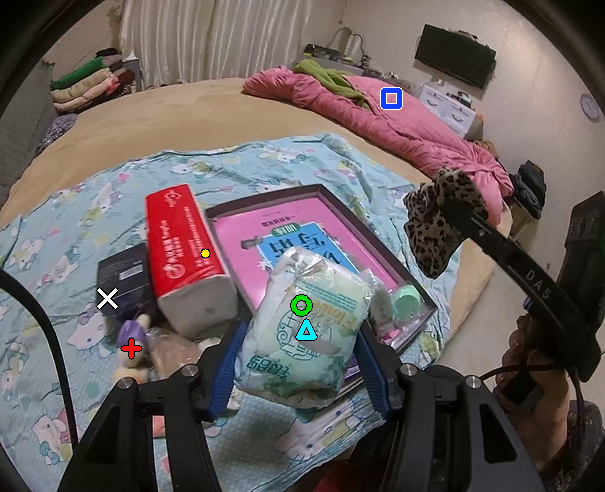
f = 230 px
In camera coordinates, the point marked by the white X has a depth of 18.0 centimeters.
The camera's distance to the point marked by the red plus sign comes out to 16.8 centimeters.
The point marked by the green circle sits 10.0 centimeters from the camera.
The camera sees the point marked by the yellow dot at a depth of 21.0 centimeters.
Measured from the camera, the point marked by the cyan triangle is 9.7 centimeters away.
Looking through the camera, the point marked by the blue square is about 81.2 centimeters away.
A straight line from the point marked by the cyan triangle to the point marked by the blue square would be 115.0 centimeters long.
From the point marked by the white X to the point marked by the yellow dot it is 12.4 centimeters.
